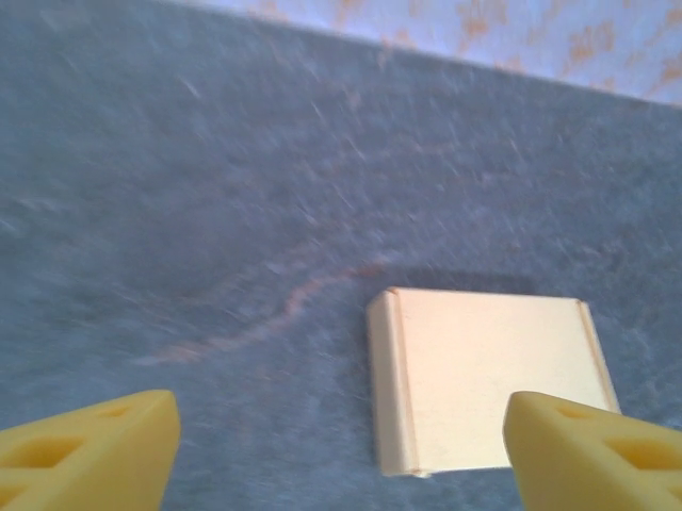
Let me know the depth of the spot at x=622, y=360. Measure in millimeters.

339 mm

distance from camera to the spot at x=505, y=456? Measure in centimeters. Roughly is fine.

23 cm

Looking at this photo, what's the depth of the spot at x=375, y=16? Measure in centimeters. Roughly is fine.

42 cm

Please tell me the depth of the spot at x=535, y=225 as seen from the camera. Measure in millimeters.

375 mm

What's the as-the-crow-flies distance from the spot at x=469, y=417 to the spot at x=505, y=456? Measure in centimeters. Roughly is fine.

3 cm

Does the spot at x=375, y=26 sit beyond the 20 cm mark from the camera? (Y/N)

Y

